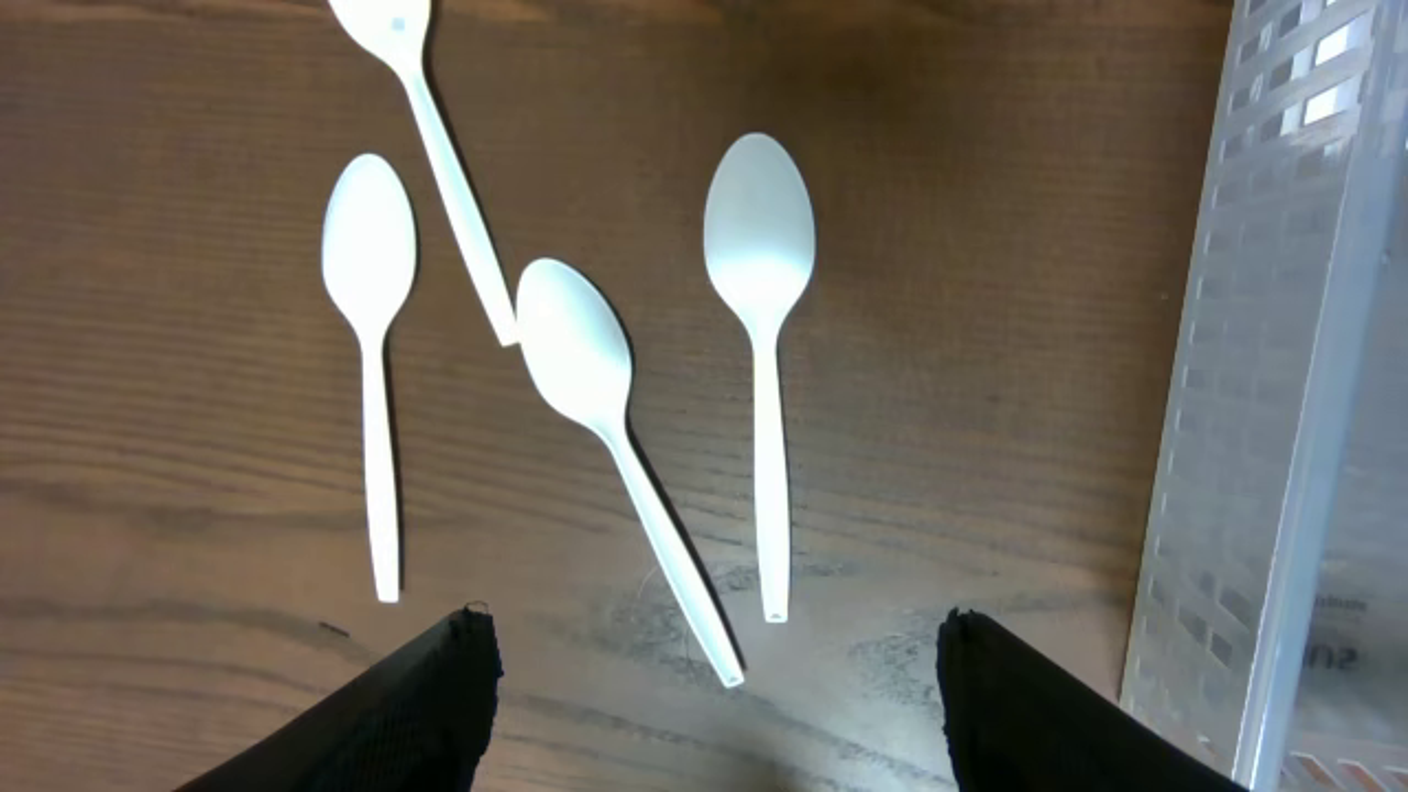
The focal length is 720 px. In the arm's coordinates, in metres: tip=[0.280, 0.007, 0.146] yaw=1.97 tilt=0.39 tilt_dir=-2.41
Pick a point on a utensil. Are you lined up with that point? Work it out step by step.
Utensil: pixel (760, 227)
Spot straight below the gripper: (766, 453)
Error right in the picture ≈ -0.003 m
Error up in the picture ≈ 0.077 m
Picture right, in the arm's axes = (cos(yaw), sin(yaw)) = (cos(1.97), sin(1.97)) = (-0.389, 0.921)
Picture up, in the arm's axes = (-sin(yaw), cos(yaw)) = (-0.921, -0.389)
Move = error right · picture right + error up · picture up = -0.003 · (-0.389, 0.921) + 0.077 · (-0.921, -0.389) = (-0.070, -0.033) m
Goal = tip + move = (0.280, 0.007) + (-0.070, -0.033) = (0.210, -0.026) m
Distance to move = √((-0.070)² + (-0.033)²) = 0.077 m
Lined up (within 0.02 m)? 0.077 ≥ 0.02, so no
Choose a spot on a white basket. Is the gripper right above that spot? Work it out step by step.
White basket: pixel (1279, 509)
Spot straight below the gripper: (766, 453)
Error right in the picture ≈ 0.115 m
Error up in the picture ≈ 0.006 m, ignoring height (the point only appears below the landing spot because of the viewpoint)
Picture right, in the arm's axes = (cos(yaw), sin(yaw)) = (cos(1.97), sin(1.97)) = (-0.389, 0.921)
Picture up, in the arm's axes = (-sin(yaw), cos(yaw)) = (-0.921, -0.389)
Move = error right · picture right + error up · picture up = 0.115 · (-0.389, 0.921) + 0.006 · (-0.921, -0.389) = (-0.050, 0.104) m
Goal = tip + move = (0.280, 0.007) + (-0.050, 0.104) = (0.230, 0.111) m
Distance to move = √((-0.050)² + 0.104²) = 0.115 m
Lined up (within 0.02 m)? 0.115 ≥ 0.02, so no
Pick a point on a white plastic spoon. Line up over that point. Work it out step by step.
White plastic spoon: pixel (368, 223)
Spot straight below the gripper: (766, 453)
Error right in the picture ≈ -0.147 m
Error up in the picture ≈ 0.081 m
Picture right, in the arm's axes = (cos(yaw), sin(yaw)) = (cos(1.97), sin(1.97)) = (-0.389, 0.921)
Picture up, in the arm's axes = (-sin(yaw), cos(yaw)) = (-0.921, -0.389)
Move = error right · picture right + error up · picture up = -0.147 · (-0.389, 0.921) + 0.081 · (-0.921, -0.389) = (-0.017, -0.167) m
Goal = tip + move = (0.280, 0.007) + (-0.017, -0.167) = (0.263, -0.160) m
Distance to move = √((-0.017)² + (-0.167)²) = 0.168 m
Lined up before moving (within 0.02 m)? 0.168 ≥ 0.02, so no
